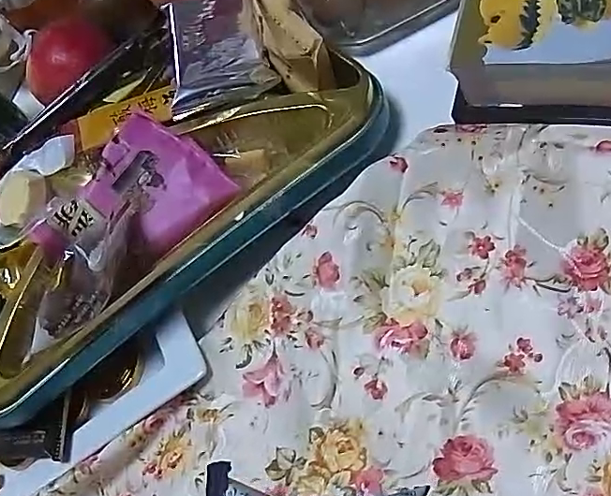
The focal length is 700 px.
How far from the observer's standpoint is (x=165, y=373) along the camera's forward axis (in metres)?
0.36

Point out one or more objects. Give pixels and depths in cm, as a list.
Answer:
- tin (195,230): 35.4 cm

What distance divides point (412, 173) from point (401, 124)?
58 mm

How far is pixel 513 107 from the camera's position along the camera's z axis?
35.8 centimetres

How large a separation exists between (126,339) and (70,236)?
0.07 meters

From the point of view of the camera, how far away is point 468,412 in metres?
0.29

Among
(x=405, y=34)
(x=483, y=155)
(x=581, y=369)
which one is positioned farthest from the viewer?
(x=405, y=34)

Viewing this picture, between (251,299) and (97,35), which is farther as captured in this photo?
(97,35)

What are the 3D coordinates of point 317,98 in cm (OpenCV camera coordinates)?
(0.6, -8.0, 37.0)

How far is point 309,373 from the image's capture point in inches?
13.02

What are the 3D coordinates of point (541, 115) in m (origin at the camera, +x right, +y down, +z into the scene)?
(0.121, -0.072, 0.347)

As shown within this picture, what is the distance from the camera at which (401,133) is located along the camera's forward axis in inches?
15.40

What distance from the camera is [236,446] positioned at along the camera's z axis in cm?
33.6

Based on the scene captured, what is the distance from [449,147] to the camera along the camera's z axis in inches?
13.67

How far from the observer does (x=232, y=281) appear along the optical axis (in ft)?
1.26

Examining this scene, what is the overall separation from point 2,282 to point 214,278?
0.403ft

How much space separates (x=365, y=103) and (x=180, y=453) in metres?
0.21

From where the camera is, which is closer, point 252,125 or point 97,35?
point 252,125
